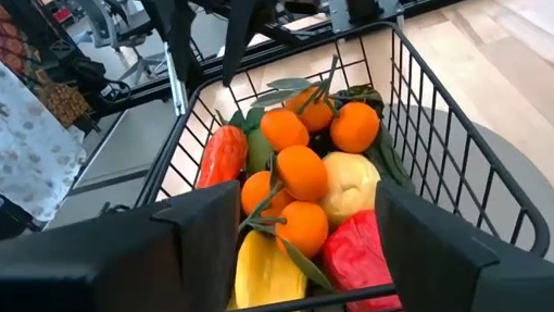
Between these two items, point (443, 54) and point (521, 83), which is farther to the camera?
point (443, 54)

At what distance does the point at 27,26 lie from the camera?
662mm

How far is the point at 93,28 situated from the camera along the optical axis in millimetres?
2870

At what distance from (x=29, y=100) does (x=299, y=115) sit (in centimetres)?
261.2

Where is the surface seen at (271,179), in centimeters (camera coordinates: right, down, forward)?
(-0.5, 1.7, 26.0)

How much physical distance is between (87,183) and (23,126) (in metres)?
0.524

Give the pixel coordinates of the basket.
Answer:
[470, 151]

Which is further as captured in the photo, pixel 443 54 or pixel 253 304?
pixel 443 54

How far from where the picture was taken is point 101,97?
2.533 ft

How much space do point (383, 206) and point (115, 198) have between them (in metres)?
2.158

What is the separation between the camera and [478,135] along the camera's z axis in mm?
197

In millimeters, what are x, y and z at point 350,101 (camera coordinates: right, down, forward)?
(69, -51, 335)

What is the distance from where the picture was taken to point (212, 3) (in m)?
0.305

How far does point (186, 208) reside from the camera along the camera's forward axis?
0.075 meters

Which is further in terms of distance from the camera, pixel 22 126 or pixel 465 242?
pixel 22 126

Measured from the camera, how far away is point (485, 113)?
38.7 centimetres

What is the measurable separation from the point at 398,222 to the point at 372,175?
0.607 feet

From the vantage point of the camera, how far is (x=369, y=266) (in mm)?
216
